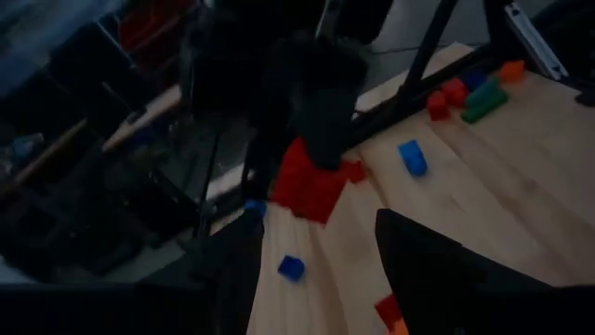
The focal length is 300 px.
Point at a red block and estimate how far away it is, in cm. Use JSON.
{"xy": [437, 105], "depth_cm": 54.9}
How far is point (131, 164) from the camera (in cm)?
335.7
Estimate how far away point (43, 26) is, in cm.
343.1
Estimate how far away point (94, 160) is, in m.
3.14
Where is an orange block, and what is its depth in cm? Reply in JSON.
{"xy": [511, 73], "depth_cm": 53.3}
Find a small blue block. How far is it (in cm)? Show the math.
Pixel: (292, 268)
Edge pixels: (281, 261), (302, 275)
Span in the image = √((302 − 281)² + (275 − 261)²) = 25 px
Physical span ≈ 4.0 cm
Distance from the camera = focal length × physical span ÷ span in the image = 300 × 4.0 ÷ 25 = 48.0 cm
